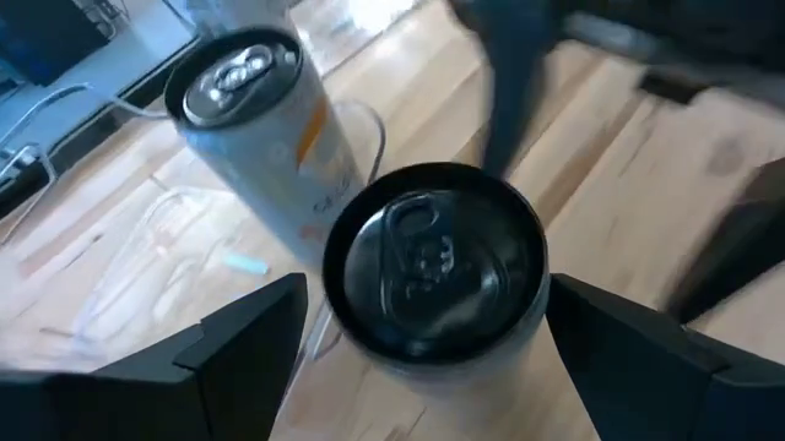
Can you tell me the distance from the gripper's fingers to the soda can at pixel <432, 276>, in centimeters? Round it. -> 2
